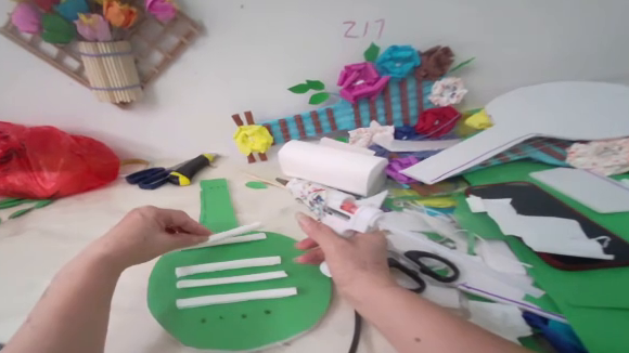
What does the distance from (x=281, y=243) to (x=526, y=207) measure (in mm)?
273

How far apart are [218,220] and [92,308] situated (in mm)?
243

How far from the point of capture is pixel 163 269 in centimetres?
33.3

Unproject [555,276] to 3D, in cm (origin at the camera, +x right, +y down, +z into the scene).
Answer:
(21.2, 12.2, 34.6)

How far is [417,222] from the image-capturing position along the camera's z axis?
0.442 m

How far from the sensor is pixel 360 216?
0.297 metres

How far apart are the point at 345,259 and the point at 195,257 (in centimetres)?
17.5

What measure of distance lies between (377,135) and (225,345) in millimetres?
512

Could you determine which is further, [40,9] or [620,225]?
[40,9]

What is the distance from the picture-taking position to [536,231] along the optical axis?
38.9cm

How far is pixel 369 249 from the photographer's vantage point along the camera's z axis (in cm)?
30.1

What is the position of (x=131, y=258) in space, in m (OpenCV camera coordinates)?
(-0.151, 0.089, 0.251)

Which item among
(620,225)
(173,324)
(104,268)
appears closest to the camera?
(104,268)

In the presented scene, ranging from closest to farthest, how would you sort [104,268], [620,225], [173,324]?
[104,268]
[173,324]
[620,225]

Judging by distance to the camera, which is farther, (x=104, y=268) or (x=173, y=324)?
(x=173, y=324)

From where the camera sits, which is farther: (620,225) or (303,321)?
(620,225)

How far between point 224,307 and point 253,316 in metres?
0.029

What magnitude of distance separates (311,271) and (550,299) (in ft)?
0.652

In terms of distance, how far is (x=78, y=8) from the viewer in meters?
0.454

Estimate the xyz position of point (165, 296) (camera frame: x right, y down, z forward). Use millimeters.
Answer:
(-143, 155, 294)

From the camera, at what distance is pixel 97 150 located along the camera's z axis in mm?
550

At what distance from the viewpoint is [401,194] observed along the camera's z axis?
52.2cm

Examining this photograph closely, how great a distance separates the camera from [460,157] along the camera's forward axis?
50.5 cm
